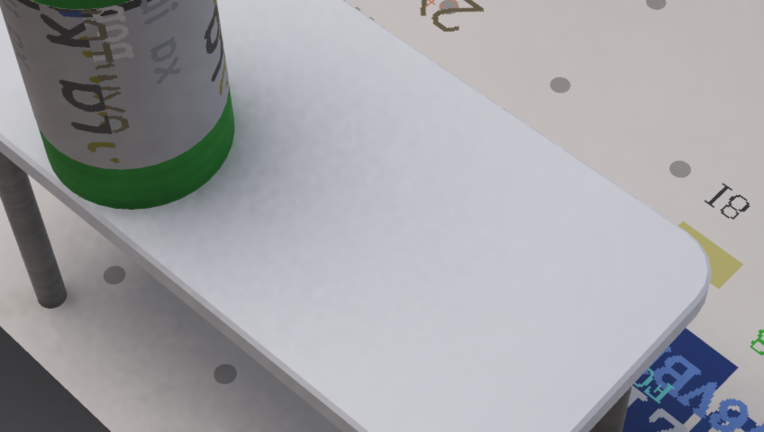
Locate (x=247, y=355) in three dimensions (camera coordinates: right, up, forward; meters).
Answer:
(-0.037, -0.038, 0.453)

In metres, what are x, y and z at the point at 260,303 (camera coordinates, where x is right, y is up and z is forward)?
(-0.026, -0.019, 0.347)

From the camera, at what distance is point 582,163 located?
14.44 inches

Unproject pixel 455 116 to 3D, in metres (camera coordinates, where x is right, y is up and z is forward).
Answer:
(0.017, 0.023, 0.375)

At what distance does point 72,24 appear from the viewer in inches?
12.27

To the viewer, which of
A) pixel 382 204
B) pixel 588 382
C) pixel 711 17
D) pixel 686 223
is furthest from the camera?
pixel 711 17

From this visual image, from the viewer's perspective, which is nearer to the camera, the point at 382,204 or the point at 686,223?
the point at 382,204

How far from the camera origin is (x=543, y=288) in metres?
0.348

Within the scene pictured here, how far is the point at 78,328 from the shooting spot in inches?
18.06

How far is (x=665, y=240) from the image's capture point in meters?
0.355

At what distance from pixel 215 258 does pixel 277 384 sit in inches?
3.95

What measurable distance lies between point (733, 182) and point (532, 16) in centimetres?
8.6

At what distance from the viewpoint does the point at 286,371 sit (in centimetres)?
33.9

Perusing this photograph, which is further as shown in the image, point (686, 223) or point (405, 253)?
point (686, 223)

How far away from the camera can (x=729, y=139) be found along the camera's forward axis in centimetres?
49.2

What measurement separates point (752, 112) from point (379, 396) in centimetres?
20.9

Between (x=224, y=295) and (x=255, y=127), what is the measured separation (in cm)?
4.5

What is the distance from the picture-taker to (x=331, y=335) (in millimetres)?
343

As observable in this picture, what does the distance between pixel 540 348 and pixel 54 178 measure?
11.5 cm

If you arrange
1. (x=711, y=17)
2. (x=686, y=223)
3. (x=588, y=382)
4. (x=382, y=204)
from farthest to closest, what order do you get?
(x=711, y=17)
(x=686, y=223)
(x=382, y=204)
(x=588, y=382)

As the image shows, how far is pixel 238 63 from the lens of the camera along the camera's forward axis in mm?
385

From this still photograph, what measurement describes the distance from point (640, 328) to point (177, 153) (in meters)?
0.104
